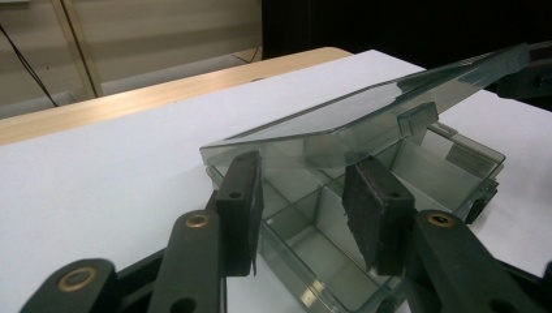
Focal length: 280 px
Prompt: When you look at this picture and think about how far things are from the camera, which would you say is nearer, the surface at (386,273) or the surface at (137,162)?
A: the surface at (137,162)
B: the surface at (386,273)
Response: B: the surface at (386,273)

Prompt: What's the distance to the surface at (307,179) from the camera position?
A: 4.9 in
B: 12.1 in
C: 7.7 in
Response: C: 7.7 in

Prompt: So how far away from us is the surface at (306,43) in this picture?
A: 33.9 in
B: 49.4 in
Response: B: 49.4 in

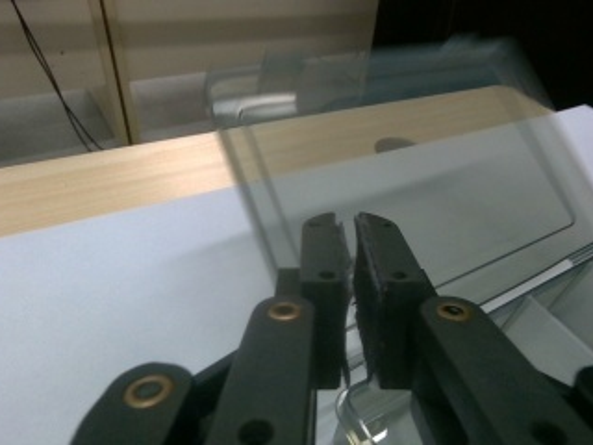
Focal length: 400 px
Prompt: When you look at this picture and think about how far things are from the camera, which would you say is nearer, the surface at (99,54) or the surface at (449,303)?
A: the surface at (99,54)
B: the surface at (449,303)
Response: B: the surface at (449,303)

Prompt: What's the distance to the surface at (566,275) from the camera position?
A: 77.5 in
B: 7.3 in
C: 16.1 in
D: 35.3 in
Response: B: 7.3 in

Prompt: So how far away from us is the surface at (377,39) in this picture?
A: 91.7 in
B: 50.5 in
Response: B: 50.5 in

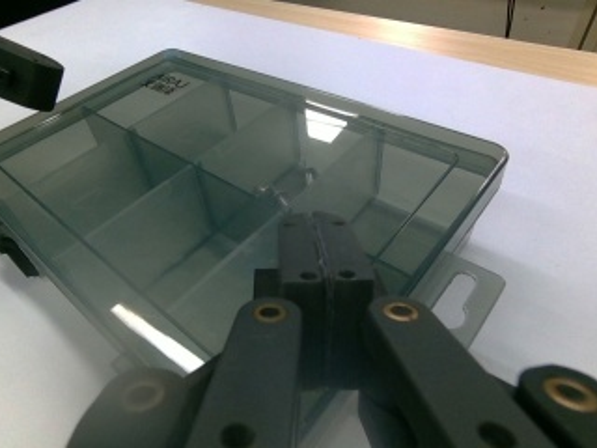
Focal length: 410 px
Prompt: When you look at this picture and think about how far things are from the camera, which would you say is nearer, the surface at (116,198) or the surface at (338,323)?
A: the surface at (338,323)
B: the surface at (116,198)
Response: A: the surface at (338,323)

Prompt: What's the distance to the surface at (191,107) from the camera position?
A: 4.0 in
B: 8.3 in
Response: B: 8.3 in

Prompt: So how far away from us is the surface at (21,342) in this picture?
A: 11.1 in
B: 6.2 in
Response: B: 6.2 in

